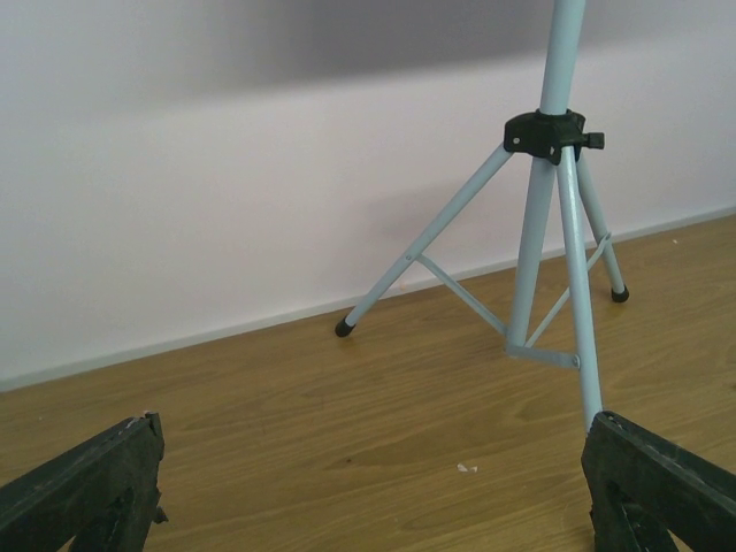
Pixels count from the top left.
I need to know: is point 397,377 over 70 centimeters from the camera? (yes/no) No.
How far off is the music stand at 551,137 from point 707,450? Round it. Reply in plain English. About 32 centimeters, straight-line.
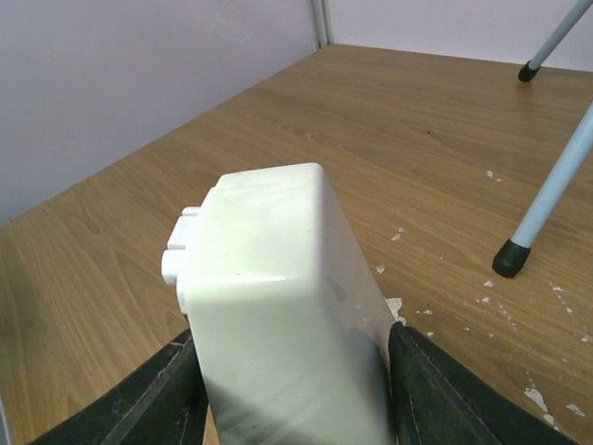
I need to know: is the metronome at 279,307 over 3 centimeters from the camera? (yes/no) Yes.
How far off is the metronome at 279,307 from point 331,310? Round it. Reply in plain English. About 1 centimeter, straight-line.
